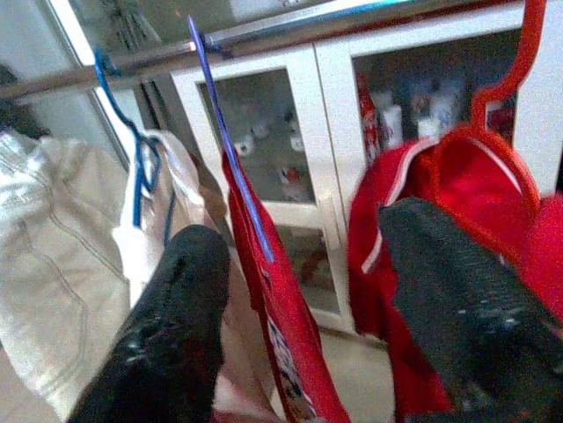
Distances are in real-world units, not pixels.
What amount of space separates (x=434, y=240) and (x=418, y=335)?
0.02m

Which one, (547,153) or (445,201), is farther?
(547,153)

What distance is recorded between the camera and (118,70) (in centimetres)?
24.3

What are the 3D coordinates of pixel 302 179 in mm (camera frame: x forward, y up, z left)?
(879, 70, -39)

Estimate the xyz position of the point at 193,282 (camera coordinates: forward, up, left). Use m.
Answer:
(0.077, -0.016, 0.020)

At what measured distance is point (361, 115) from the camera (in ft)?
2.19

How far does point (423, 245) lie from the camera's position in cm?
8.0

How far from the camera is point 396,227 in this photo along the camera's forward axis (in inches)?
3.81

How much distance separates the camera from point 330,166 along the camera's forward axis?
2.396 feet

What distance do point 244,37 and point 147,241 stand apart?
0.477 ft

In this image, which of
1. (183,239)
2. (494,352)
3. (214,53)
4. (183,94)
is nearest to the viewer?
(494,352)

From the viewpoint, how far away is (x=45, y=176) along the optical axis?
1.231 feet

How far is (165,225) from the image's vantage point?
1.006 feet

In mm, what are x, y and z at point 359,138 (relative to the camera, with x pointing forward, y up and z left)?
(671, 129, -137)

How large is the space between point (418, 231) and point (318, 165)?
66.8cm

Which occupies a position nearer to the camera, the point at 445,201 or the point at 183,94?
the point at 445,201

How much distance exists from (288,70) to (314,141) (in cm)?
14.5

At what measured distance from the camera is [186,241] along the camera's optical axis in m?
0.09

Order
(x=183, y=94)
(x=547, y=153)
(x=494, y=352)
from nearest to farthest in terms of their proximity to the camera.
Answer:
(x=494, y=352) → (x=547, y=153) → (x=183, y=94)

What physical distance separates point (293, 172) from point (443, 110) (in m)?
0.37

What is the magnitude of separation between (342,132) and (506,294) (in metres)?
0.64

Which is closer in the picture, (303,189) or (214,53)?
(214,53)

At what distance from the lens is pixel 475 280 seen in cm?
6.6
